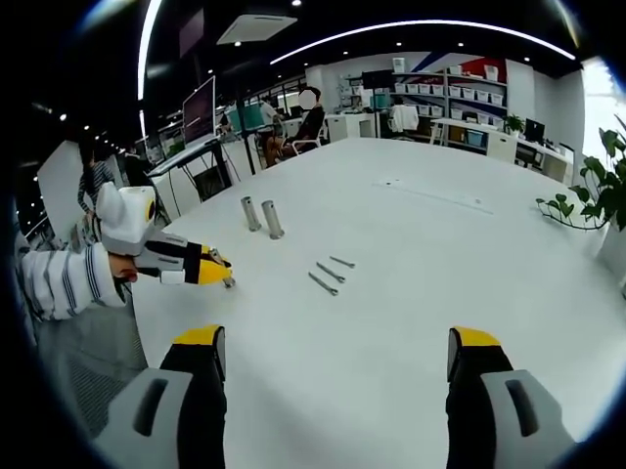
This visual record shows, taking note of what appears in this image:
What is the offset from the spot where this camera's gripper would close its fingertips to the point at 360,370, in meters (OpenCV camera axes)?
(0.027, 0.057, 0.032)

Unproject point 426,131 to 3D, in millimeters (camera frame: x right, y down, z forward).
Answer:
(2563, -2743, 4309)

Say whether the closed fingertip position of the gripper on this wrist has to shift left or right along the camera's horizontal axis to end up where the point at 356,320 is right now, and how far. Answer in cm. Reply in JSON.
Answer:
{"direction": "right", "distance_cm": 2.8}

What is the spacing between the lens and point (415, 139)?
14.124ft

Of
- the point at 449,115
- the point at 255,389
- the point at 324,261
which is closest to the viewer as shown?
the point at 255,389

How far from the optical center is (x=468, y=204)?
358mm

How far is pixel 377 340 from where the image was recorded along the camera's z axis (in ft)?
0.594

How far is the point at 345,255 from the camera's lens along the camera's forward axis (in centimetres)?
29.0

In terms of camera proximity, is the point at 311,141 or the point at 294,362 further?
the point at 311,141

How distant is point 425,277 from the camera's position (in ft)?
0.766

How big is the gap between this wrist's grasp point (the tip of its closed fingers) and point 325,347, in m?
0.073

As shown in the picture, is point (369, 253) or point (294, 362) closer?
point (294, 362)

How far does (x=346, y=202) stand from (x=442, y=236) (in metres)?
0.203

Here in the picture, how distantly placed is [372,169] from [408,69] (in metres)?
5.654

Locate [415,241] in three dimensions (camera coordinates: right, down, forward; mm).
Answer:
(133, 4, 291)

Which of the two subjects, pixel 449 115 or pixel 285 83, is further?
pixel 285 83

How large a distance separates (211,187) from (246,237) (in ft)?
7.414

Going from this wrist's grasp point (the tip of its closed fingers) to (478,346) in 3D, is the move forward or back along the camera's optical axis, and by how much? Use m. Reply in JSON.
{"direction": "back", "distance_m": 0.059}

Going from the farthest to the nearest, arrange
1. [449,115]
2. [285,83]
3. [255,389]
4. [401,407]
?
[285,83] > [449,115] > [255,389] > [401,407]

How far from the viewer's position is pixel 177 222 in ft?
1.605

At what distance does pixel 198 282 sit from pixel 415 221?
13.45 inches

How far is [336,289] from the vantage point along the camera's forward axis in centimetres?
24.2

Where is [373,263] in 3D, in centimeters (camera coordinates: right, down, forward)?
(6.2, 3.2, 26.8)

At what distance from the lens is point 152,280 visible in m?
0.294

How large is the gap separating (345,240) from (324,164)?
43.6 cm

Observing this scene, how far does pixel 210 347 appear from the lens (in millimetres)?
77

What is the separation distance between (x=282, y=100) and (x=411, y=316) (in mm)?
6748
